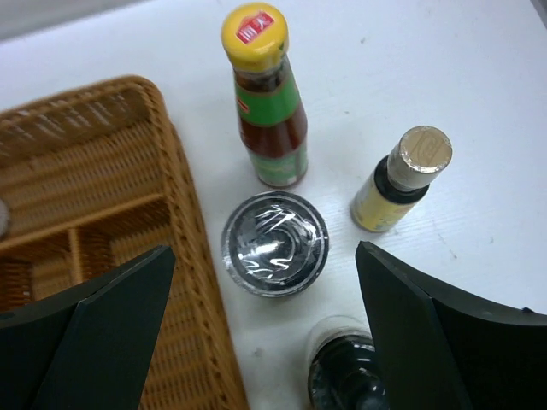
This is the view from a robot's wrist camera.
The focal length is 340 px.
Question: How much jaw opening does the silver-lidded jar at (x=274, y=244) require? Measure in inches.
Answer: roughly 2.5 inches

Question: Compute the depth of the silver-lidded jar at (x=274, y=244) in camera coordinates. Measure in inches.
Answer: roughly 7.7 inches

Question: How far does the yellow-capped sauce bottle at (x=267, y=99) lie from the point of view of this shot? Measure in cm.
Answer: roughly 19.3 centimetres

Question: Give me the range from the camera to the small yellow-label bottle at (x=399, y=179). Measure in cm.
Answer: roughly 19.6 centimetres

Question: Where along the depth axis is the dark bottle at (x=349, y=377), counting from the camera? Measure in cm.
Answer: roughly 17.8 centimetres

